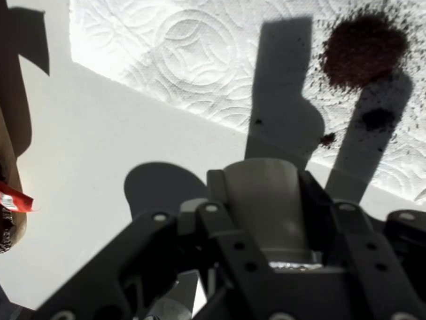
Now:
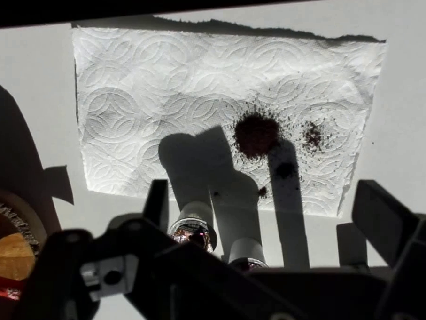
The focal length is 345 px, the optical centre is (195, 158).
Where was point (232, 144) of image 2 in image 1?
[316, 55]
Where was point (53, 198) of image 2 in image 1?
[20, 58]
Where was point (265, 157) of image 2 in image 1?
[357, 91]
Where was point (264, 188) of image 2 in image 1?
[332, 135]
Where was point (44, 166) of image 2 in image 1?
[10, 3]
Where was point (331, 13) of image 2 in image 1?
out of view
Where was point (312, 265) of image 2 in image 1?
hidden
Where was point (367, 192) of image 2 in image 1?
on the gripper
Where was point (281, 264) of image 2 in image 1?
hidden
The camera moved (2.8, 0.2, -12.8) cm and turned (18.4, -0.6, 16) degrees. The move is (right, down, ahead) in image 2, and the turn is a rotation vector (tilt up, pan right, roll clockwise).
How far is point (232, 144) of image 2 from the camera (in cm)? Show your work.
Match in image 1: (316, 55)
Lens distortion: small
Without the rotation = (316, 55) rotated by (-18.4, 0.6, -16) degrees = (297, 139)
Shift in x = 297 - 232 = 65 px
Pixels from centre = 297 - 195 = 102 px
Depth = (focal length × move right - pixels from centre × move ahead) / shift = (345 × 2.8 - 102 × (-12.8)) / 65 = (966 - (-1305.6)) / 65 = 2271.6 / 65 = 34.9 cm
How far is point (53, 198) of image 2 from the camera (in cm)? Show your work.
Match in image 1: (20, 58)
Lens distortion: small
Without the rotation = (20, 58) rotated by (-18.4, 0.6, -16) degrees = (22, 220)
Shift in x = 22 - 53 = -31 px
Pixels from centre = 22 - 195 = -173 px
Depth = (focal length × move right - pixels from centre × move ahead) / shift = (345 × 2.8 - (-173) × (-12.8)) / (-31) = (966 - 2214.4) / (-31) = -1248.4 / (-31) = 40.3 cm
